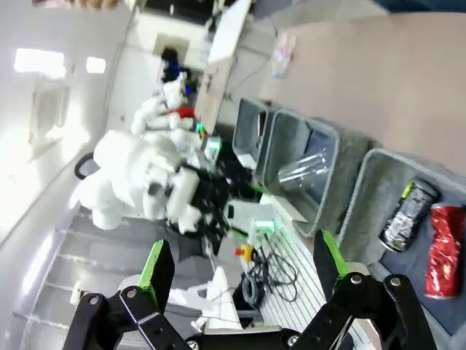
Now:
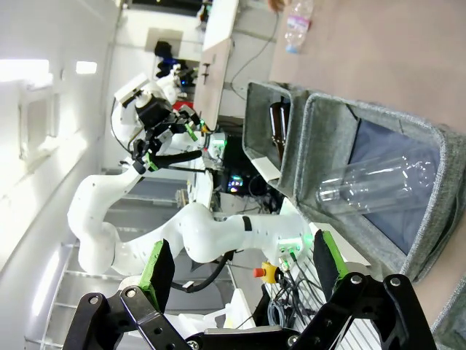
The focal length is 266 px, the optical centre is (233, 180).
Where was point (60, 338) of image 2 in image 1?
[46, 314]
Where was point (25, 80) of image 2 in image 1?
[41, 72]
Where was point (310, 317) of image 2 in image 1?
[277, 288]
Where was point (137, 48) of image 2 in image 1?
[145, 51]
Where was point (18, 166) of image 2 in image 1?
[26, 149]
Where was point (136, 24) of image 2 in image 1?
[146, 28]
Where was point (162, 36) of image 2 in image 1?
[170, 42]
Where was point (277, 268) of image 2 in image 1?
[253, 248]
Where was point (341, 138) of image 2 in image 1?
[298, 141]
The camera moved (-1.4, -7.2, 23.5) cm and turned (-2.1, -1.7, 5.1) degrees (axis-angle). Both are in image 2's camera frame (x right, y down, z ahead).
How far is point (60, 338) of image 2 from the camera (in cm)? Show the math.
In image 1: (46, 314)
Lens distortion: too large to triangulate
Estimated depth ≈ 216.9 cm
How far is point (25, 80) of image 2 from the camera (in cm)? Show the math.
In image 1: (41, 72)
Lens distortion: too large to triangulate
Estimated depth ≈ 195.2 cm
